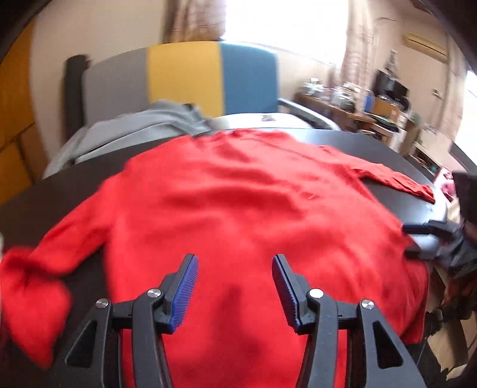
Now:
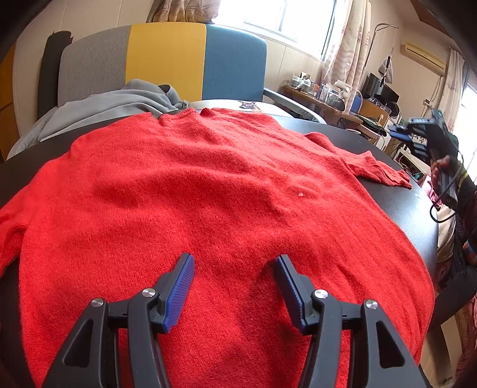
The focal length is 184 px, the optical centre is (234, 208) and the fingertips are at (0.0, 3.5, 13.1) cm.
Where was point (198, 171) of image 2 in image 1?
[239, 183]
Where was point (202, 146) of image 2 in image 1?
[237, 164]
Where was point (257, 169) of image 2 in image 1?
[279, 181]
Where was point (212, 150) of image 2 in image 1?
[246, 168]
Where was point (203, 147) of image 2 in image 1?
[238, 165]
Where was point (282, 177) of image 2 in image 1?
[298, 185]
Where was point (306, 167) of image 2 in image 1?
[316, 175]
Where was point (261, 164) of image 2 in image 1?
[282, 176]
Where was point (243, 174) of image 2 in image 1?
[270, 183]
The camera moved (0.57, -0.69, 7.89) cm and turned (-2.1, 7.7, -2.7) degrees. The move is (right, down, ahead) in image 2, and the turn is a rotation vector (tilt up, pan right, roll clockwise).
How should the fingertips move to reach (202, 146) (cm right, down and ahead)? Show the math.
Same point in image 1: (237, 164)
Lens distortion: too large to triangulate
Depth ~ 20.6 cm
Right of the camera ~ -3.8 cm
Down from the camera ~ -7.3 cm
From the fingertips = (right, down, depth) - fingertips = (-3.8, -7.3, 20.6) - (0.0, 3.5, 13.1) = (-3.8, -10.8, 7.5) cm
Between the fingers? no
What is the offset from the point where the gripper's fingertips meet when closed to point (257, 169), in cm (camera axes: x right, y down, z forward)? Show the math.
Same point in image 1: (279, 181)
Lens distortion: small
With the camera's turn undone = (279, 181) rotated by (2.1, -7.7, 2.7) degrees = (255, 176)
Parallax in y = 176 - 169 = 7 px, too small to triangulate
Depth ~ 18.6 cm
Right of the camera = (x - centre x) * depth / focal length = (257 - 234) * 18.6 / 184 = 2.3 cm
Down from the camera = (y - centre y) * depth / focal length = (169 - 208) * 18.6 / 184 = -3.9 cm
From the fingertips = (right, down, depth) - fingertips = (2.3, -3.9, 18.6) - (0.0, 3.5, 13.1) = (2.3, -7.4, 5.5) cm
Between the fingers? no
